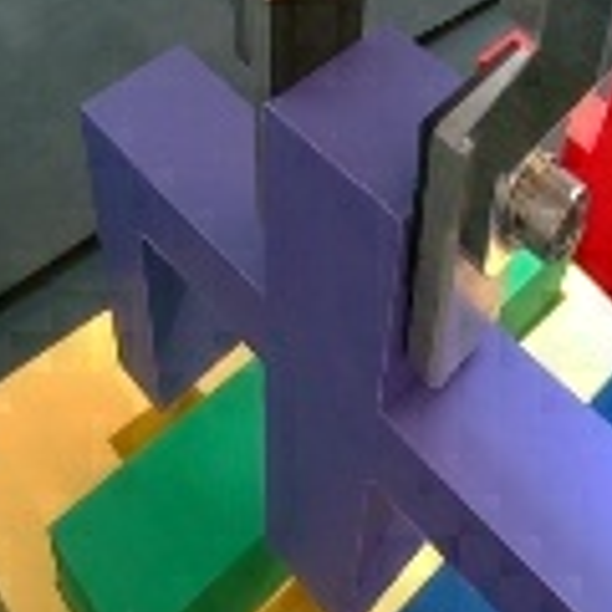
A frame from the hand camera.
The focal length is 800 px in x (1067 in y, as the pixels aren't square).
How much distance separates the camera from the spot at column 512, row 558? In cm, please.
13.1
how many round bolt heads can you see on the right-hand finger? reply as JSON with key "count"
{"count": 1}
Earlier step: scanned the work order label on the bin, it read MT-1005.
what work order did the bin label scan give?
MT-1005
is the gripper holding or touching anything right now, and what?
Yes, it appears to be gripping a purple block with several arms.
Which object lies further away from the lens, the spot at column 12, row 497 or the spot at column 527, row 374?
spot at column 12, row 497
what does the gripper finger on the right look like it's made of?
It looks like it's made of metal.
